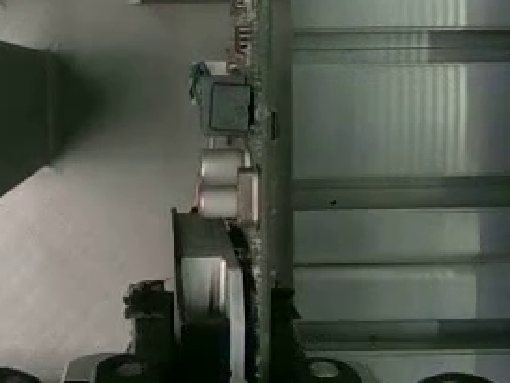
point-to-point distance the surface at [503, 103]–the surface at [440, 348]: 7 cm.
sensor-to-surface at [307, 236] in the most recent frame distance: 21 cm.
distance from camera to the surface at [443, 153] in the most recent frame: 21 cm.
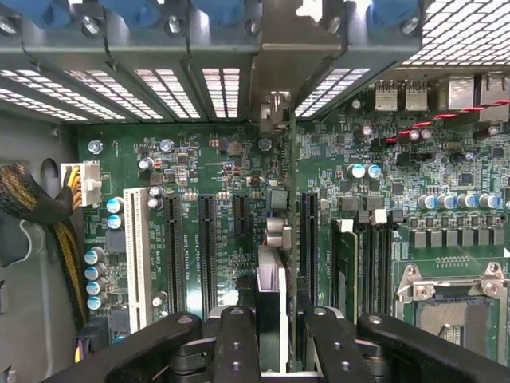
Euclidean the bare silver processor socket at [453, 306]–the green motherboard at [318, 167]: 13 cm.
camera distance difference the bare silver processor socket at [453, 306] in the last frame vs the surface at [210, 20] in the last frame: 13 cm.
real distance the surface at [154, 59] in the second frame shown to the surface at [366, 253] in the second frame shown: 16 cm.
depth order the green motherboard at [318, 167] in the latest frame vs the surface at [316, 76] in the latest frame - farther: The green motherboard at [318, 167] in the latest frame.
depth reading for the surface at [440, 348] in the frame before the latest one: 22 cm.
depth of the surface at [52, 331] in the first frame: 20 cm.
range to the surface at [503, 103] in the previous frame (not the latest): 21 cm.
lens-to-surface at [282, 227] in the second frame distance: 13 cm.
